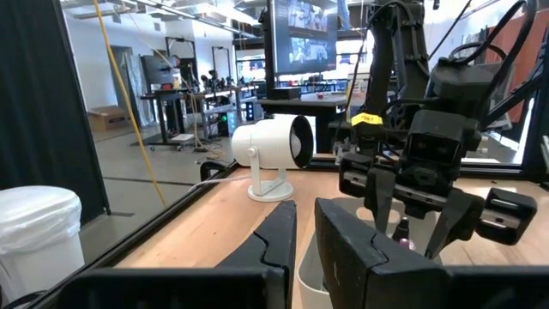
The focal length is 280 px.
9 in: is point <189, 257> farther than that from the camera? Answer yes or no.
yes
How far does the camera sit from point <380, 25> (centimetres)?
52.8
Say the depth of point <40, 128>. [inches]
71.1
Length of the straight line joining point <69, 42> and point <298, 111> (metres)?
1.872
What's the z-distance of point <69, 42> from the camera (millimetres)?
1987
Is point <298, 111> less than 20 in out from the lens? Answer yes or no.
no
